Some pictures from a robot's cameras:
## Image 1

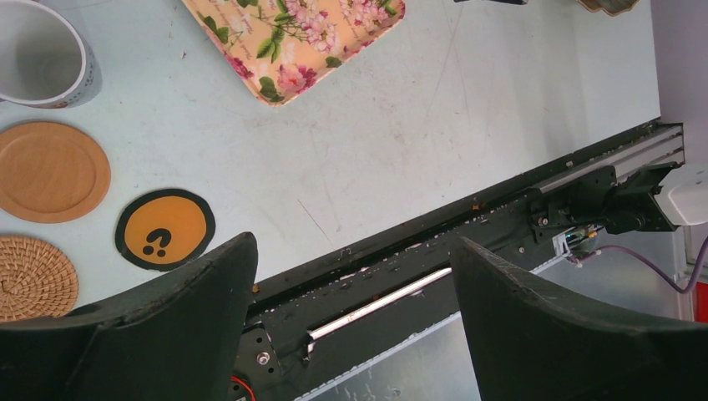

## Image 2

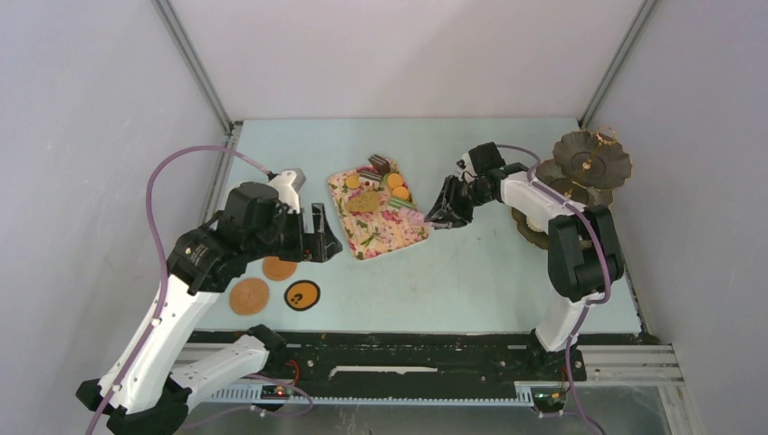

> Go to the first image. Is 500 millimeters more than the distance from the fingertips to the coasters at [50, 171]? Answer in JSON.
{"result": true}
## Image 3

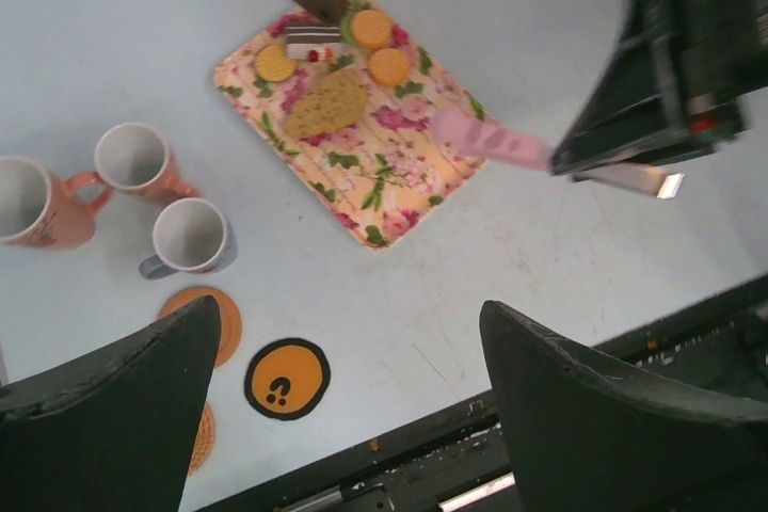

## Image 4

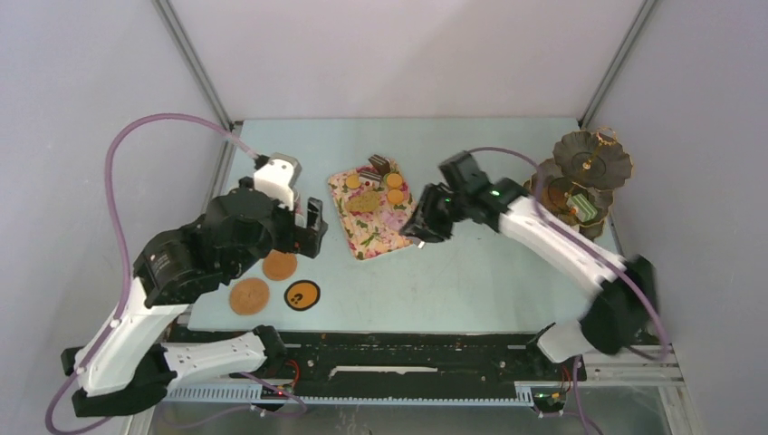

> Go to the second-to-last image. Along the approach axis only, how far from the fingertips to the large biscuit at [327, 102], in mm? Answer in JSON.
{"result_mm": 379}
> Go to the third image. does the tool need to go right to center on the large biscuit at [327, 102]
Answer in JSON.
{"result": false}
